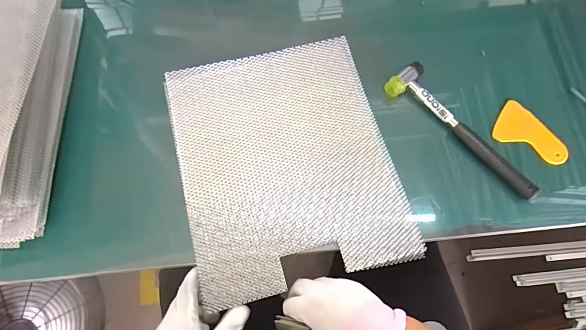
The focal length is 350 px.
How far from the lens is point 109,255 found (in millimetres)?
951

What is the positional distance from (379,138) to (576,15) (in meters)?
0.439

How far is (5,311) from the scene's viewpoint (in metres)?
0.772

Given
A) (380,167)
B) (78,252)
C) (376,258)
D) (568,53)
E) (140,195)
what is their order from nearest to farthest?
(376,258) < (380,167) < (568,53) < (78,252) < (140,195)

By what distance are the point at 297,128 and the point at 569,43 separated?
51.4 cm

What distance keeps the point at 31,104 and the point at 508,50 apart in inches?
34.01

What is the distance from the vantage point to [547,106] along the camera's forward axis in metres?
0.672

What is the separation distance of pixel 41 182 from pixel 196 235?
0.200 metres

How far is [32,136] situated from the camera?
0.427 m

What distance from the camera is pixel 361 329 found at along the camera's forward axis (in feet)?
1.112

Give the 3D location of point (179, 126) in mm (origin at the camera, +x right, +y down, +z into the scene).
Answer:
(-158, -52, 485)

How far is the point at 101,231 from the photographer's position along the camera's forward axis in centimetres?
94.5

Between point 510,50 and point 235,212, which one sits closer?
point 235,212

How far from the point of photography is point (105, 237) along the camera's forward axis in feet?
3.111

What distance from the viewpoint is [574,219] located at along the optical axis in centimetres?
69.4

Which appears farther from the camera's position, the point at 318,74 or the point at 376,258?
the point at 318,74

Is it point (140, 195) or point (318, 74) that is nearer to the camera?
point (318, 74)

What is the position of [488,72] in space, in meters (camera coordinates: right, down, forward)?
(0.449, -0.210, 0.814)

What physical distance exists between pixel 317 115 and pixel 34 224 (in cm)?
38.1

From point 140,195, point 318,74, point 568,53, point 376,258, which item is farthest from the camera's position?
point 140,195

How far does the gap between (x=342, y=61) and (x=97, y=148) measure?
73.2 cm

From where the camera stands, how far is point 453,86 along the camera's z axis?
3.014ft

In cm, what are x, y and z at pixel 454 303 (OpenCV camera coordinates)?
(27.5, 23.7, 58.7)
